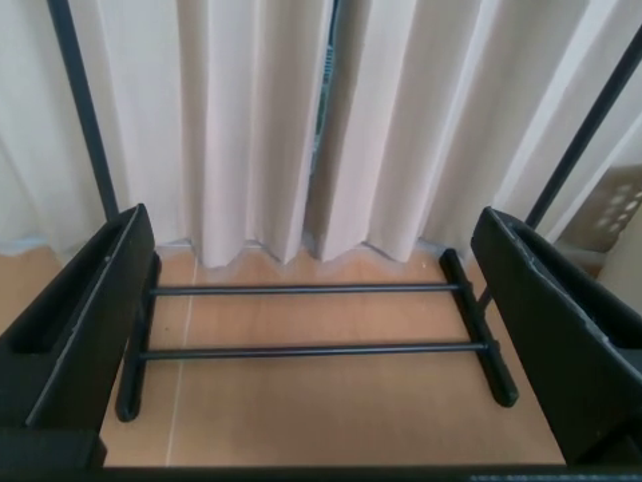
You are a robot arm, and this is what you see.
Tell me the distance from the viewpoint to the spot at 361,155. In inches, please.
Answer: Roughly 34.8 in.
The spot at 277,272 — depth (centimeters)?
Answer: It's roughly 106.2 cm from the lens.
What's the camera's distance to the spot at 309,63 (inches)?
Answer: The depth is 28.5 in.
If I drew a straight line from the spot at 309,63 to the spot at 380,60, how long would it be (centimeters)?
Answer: Approximately 12.4 cm.
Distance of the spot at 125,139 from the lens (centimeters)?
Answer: It's roughly 80.9 cm from the lens.
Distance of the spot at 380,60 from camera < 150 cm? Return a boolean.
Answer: True
